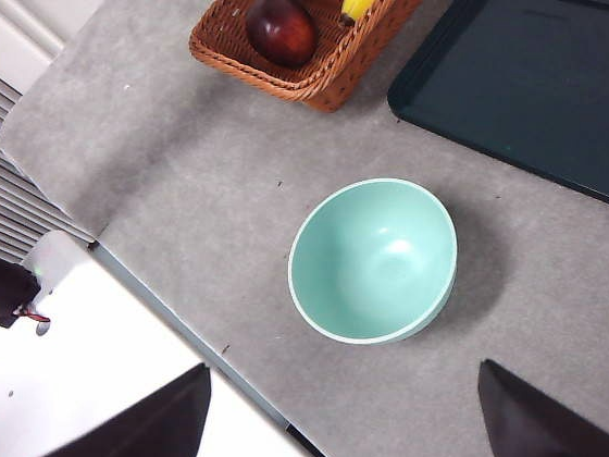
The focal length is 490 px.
Along the tool axis, the plum at pixel 280,29 sits beyond the tool tip by 401 mm.
Relative to the jaws, the side-to-side position of the plum at pixel 280,29 is 60 mm left.
The off-center distance of the teal bowl at pixel 371,261 from the gripper centerline is 20 mm right.
